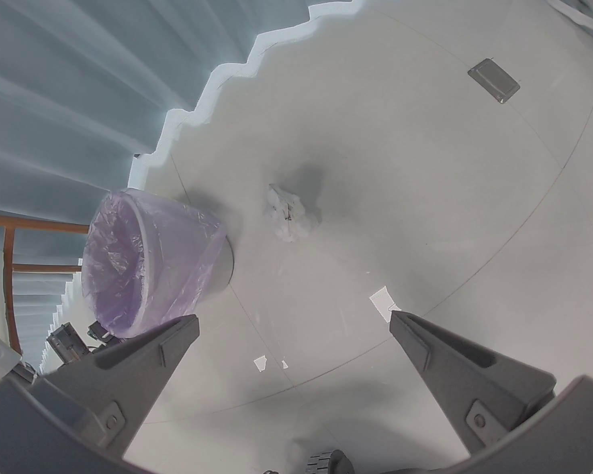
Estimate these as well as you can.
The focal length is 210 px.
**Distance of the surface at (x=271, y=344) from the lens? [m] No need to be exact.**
0.42 meters.

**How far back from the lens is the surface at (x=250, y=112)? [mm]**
482 millimeters.

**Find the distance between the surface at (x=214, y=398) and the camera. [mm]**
450 millimeters.

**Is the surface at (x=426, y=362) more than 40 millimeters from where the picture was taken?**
Yes.

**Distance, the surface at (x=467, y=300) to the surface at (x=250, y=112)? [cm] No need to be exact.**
65 centimeters.

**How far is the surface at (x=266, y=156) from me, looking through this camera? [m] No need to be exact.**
0.45 meters.

